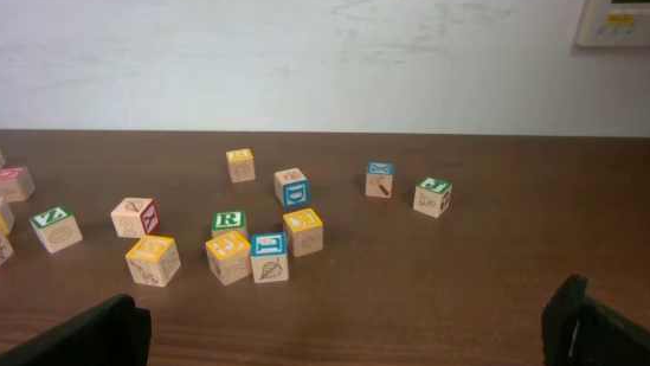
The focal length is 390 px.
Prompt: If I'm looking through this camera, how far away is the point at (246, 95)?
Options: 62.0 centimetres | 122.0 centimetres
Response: 62.0 centimetres

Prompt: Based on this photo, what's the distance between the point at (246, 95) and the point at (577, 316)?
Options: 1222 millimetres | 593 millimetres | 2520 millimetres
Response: 593 millimetres

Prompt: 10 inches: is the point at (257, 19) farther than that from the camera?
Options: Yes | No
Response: Yes

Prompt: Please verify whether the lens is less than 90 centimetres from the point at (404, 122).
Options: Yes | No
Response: Yes

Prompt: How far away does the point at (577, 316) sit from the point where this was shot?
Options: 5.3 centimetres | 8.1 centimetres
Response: 8.1 centimetres

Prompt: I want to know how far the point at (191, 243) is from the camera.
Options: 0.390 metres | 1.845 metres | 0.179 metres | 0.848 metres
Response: 0.390 metres

